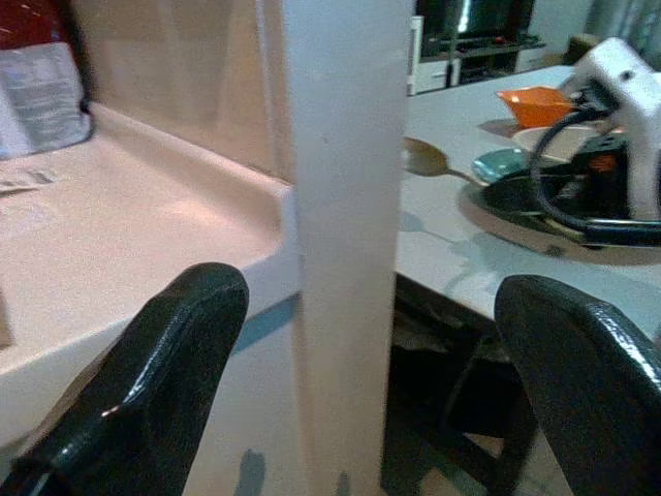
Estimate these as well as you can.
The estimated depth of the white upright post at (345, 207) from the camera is 27.2 cm.
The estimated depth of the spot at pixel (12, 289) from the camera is 22.1 cm.
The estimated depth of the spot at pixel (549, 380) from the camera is 8.0 cm.
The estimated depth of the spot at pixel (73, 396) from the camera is 5.9 cm.
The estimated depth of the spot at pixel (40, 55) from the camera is 40.8 cm.
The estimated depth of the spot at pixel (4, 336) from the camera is 19.0 cm.
